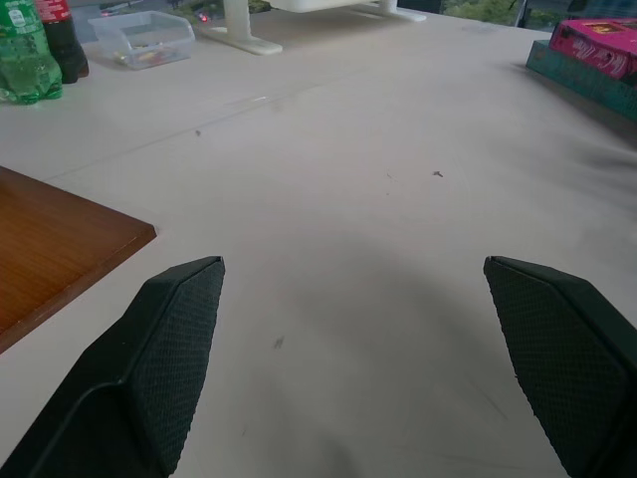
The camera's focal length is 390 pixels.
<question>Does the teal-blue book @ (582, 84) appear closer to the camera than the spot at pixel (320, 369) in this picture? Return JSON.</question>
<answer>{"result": false}</answer>
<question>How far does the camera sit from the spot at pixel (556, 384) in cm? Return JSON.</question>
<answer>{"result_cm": 7.3}</answer>
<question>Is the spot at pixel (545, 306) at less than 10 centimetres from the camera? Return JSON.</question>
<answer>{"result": true}</answer>
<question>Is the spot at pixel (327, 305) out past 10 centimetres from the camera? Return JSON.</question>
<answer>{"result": true}</answer>
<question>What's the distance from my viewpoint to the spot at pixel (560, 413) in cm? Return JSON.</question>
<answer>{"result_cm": 7.1}</answer>
